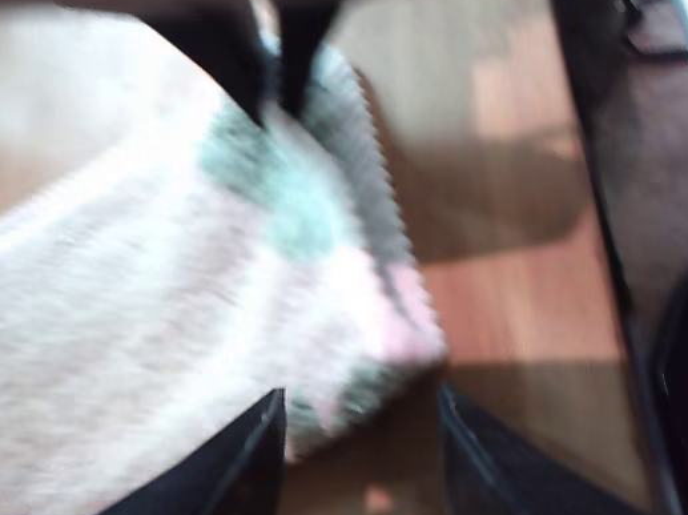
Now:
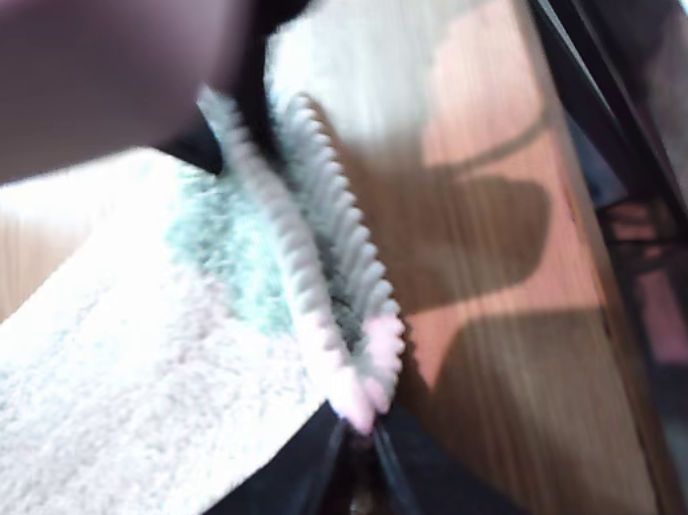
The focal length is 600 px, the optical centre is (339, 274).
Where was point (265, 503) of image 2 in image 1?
on the gripper
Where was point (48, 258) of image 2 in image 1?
[44, 172]
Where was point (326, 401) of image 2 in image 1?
moved
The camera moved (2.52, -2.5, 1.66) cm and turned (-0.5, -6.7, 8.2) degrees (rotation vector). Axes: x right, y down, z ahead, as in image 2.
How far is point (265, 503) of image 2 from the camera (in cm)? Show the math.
Same point in image 1: it moves with the camera, so can't triangulate
Depth ≈ 8.4 cm
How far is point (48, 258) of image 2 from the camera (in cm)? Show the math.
Same point in image 1: (44, 172)
Lens distortion: small
Without the rotation = (44, 172) rotated by (0.5, 6.7, -8.2) degrees = (115, 208)
Parallax in x = 115 - 48 = 67 px
Pixels from centre = 115 - 339 = -224 px
Depth = (focal length · move right - pixels from centre · move ahead) / parallax = (600 · 2.52 - (-224) · 1.66) / 67 = (1512 - (-371.84)) / 67 = 1883.84 / 67 = 28.1 cm
